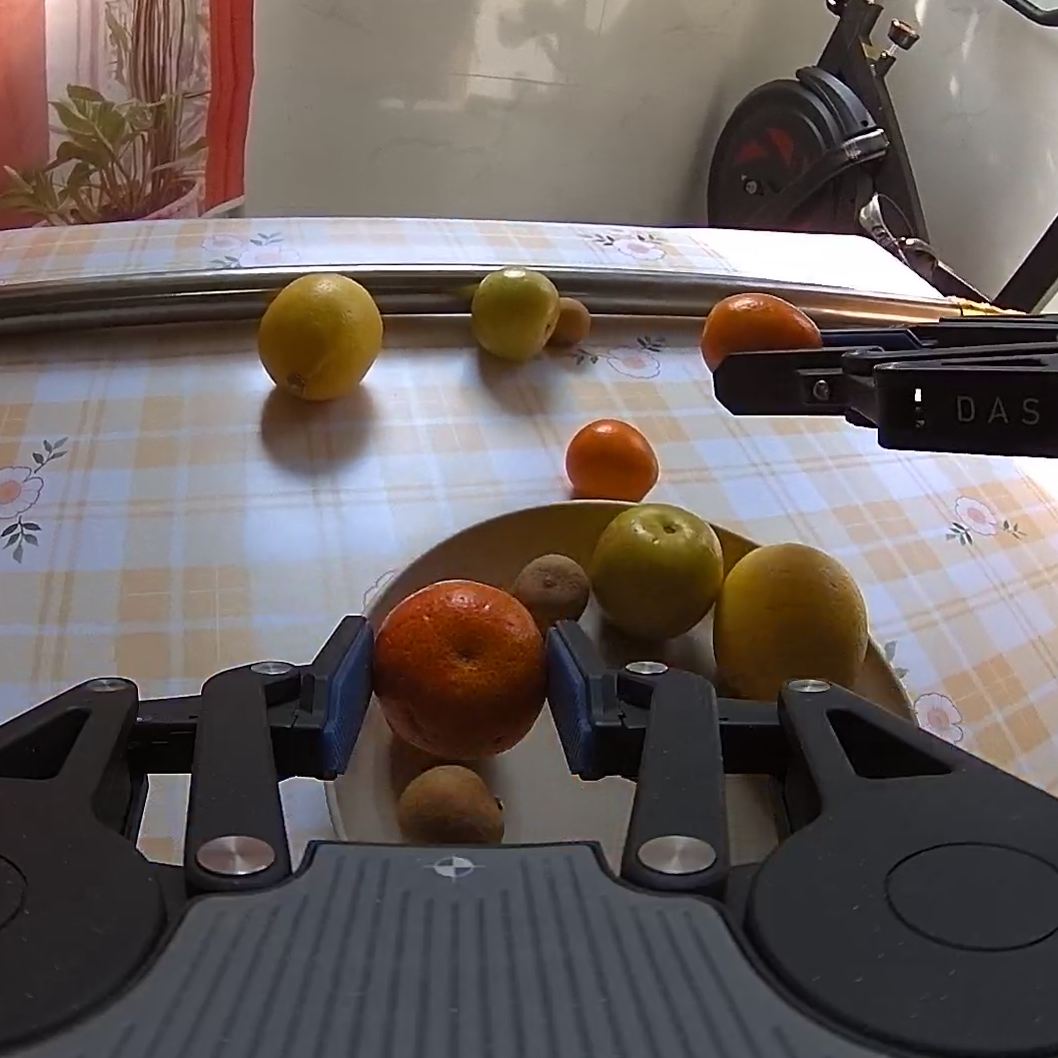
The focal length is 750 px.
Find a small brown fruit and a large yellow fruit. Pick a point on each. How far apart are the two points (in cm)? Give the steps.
Small brown fruit: pixel (449, 804), depth ≈ 17.7 cm
Large yellow fruit: pixel (321, 324), depth ≈ 31.4 cm
Difference in the image plane ≈ 15.5 cm
Depth difference = 31.4 − 17.7 = 13.7 cm
Straight-line distance = √(difference in the image plane² + depth difference²) = √(15.5² + 13.7²) = 20.7 cm
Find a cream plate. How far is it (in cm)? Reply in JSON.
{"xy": [550, 804], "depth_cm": 20.9}
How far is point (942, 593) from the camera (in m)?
0.300
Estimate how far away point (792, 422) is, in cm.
38.7
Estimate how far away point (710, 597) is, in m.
0.239
